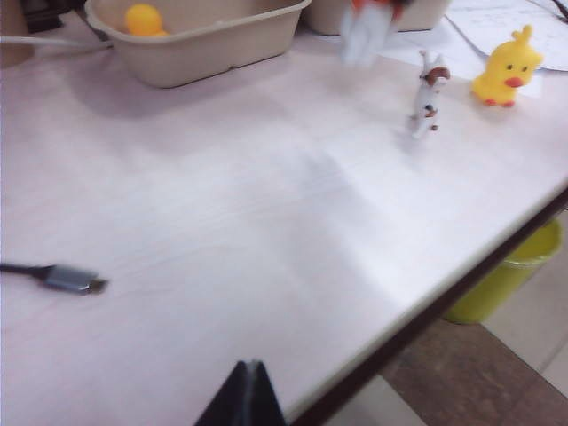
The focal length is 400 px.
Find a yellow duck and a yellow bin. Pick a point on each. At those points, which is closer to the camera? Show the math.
Yellow duck: at (142, 18), depth ≈ 32.7 cm
Yellow bin: at (515, 271), depth ≈ 83.2 cm
Comparison: 32.7 < 83.2
Answer: yellow duck
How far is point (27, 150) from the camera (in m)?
0.273
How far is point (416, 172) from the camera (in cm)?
28.0
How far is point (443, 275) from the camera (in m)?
0.223
